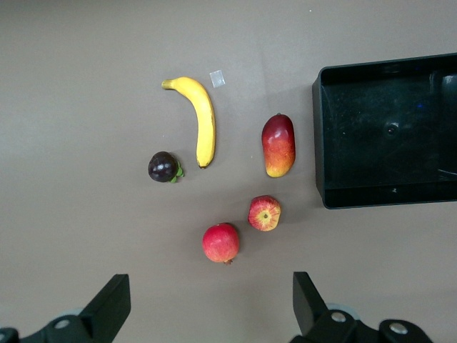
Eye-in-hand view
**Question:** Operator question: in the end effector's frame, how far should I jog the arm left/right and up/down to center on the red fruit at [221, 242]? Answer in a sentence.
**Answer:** The in-plane displacement from the gripper axis to the red fruit at [221, 242] amounts to 0.008 metres to the left and 0.107 metres down.

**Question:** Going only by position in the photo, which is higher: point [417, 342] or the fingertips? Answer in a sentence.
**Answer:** In the photo, the fingertips appear higher than point [417, 342].

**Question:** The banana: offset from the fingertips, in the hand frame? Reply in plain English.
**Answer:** Roughly 0.075 metres to the left, 0.200 metres up and 0.389 metres forward.

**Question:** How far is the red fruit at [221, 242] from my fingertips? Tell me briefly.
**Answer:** 0.396 metres from the fingertips.

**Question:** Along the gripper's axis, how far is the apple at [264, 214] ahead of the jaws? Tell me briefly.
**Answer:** Something like 0.371 metres.

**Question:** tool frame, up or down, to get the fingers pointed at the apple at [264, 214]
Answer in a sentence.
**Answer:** To aim directly at the apple at [264, 214], the end effector must shift, in its own frame, down.

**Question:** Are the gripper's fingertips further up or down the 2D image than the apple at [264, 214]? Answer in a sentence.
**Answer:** In the 2D image, the gripper's fingertips appear further down.

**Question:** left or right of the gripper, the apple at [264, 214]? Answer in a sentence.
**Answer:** For the apple at [264, 214], it's right.

